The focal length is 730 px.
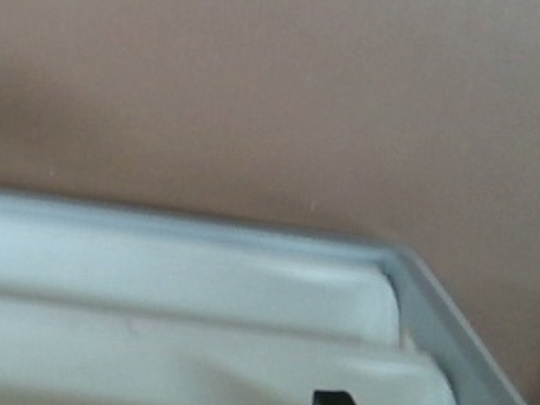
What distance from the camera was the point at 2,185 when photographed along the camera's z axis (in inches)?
13.10

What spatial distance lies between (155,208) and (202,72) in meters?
0.070

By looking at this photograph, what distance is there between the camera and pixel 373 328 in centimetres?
35.0

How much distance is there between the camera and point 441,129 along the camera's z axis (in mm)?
348

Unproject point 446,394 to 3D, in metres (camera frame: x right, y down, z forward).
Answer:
(0.063, 0.070, 0.286)

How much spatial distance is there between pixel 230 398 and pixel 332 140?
127 millimetres

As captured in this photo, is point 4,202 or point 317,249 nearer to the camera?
point 4,202

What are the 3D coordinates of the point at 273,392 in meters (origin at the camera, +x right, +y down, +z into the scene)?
(0.000, 0.072, 0.285)

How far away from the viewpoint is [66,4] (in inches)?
11.91

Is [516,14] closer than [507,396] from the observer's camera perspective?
No

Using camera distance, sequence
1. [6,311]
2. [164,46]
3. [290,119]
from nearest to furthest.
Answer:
[6,311] < [164,46] < [290,119]

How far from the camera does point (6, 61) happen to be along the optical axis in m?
0.309

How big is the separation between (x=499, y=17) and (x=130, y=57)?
16.0 centimetres

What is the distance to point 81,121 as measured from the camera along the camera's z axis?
1.066 feet

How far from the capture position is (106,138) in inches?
12.99

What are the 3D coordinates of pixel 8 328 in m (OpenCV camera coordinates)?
(-0.096, 0.047, 0.260)

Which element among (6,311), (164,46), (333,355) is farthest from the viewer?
(164,46)

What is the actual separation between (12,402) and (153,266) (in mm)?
92

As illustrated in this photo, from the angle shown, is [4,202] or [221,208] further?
[221,208]

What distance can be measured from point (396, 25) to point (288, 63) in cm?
4.8

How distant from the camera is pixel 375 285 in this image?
1.148 ft

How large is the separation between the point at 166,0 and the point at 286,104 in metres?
0.072

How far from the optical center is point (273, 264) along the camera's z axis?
34.4 centimetres
